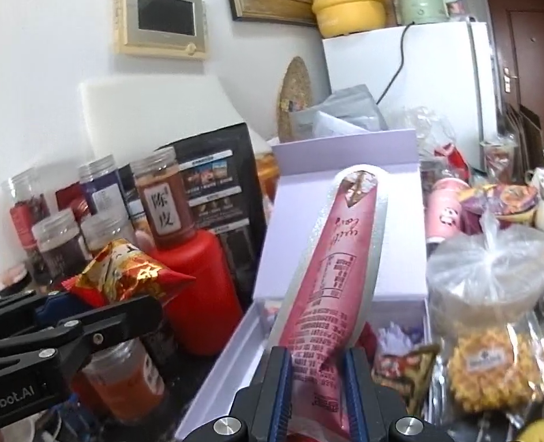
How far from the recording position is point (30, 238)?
1.329ft

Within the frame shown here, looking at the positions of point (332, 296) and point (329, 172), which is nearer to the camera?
point (332, 296)

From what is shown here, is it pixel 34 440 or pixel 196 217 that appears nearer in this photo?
pixel 34 440

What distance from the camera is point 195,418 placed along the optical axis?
0.30 metres

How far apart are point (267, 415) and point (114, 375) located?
1.081 feet

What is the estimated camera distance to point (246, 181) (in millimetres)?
510

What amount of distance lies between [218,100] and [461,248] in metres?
0.59

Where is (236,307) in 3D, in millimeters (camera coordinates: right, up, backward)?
(-50, -115, -470)

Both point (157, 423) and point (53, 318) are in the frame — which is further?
point (157, 423)

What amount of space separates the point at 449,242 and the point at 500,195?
185 millimetres

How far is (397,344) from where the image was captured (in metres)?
0.35

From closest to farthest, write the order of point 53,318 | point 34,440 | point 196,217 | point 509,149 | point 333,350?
point 333,350, point 53,318, point 34,440, point 196,217, point 509,149

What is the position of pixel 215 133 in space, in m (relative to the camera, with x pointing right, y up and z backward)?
(-0.083, 0.128, -0.503)

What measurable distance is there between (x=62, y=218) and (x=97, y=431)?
0.867 ft

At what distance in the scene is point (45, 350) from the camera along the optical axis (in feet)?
0.36

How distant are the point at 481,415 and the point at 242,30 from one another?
0.94m

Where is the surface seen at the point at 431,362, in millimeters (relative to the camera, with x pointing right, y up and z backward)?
(132, -116, -258)

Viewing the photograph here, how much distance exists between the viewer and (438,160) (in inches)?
29.10

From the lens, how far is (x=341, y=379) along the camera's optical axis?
0.350 ft

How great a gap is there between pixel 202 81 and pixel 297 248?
1.522 ft

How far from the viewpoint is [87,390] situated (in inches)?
14.12

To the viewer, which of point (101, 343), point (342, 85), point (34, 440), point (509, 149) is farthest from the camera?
point (342, 85)

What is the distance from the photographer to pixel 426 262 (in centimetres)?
39.9
